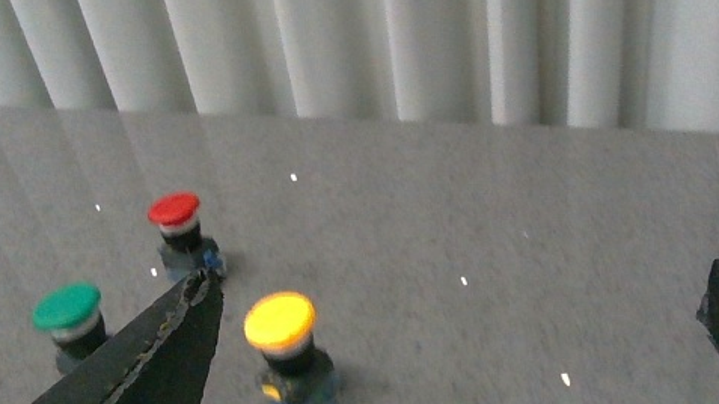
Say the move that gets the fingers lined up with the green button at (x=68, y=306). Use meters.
0.189 m left and 0.171 m down
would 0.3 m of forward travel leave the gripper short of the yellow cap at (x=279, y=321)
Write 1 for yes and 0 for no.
0
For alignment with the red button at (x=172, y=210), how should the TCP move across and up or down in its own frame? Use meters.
0.165 m left and 0.178 m down
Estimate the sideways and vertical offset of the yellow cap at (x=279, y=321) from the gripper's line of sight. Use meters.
0.065 m left and 0.151 m down
